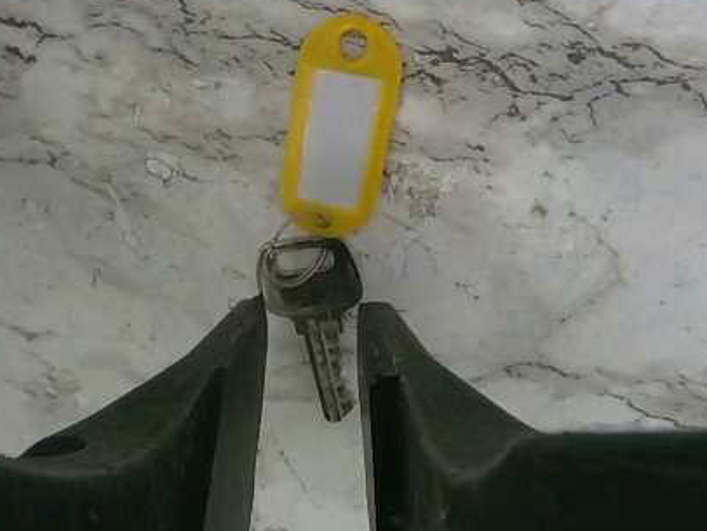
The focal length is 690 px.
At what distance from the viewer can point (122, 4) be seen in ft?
0.46

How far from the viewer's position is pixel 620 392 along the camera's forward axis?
0.573 feet

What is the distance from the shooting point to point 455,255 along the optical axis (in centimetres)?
16.1

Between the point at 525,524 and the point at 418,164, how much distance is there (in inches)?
4.77

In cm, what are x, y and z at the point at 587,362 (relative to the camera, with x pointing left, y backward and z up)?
(-5.8, -17.2, -2.4)

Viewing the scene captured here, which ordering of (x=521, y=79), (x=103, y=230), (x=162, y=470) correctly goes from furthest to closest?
(x=103, y=230) → (x=521, y=79) → (x=162, y=470)

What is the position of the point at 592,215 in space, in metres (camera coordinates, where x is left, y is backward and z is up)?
(-0.054, -0.155, 0.011)

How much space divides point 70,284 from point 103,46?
60mm

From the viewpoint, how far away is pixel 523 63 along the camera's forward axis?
0.462 ft

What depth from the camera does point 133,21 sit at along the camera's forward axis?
0.463 ft

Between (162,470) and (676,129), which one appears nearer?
(162,470)

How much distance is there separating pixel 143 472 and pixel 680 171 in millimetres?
132

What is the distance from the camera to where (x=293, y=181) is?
0.15 meters

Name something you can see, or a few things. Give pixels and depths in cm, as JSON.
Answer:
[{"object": "yellow tag", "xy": [340, 126], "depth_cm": 14.7}, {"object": "key", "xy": [309, 284], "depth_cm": 16.5}]

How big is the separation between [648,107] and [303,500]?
13.6 cm

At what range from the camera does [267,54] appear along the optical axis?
14.3cm

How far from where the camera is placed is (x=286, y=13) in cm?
13.9

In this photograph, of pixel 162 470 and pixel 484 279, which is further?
pixel 484 279
